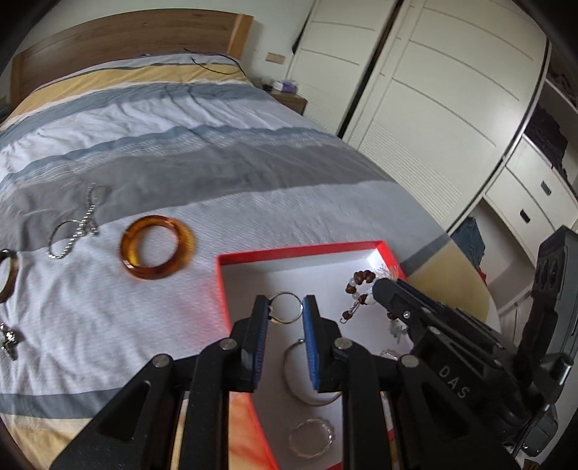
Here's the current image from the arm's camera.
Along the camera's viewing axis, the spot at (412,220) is 394 millimetres out.
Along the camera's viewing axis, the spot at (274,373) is 165 millimetres out.
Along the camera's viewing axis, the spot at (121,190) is 232 millimetres out.
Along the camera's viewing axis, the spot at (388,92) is 940 millimetres out.
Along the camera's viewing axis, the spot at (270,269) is 221 millimetres out.
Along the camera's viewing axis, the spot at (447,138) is 766 millimetres out.
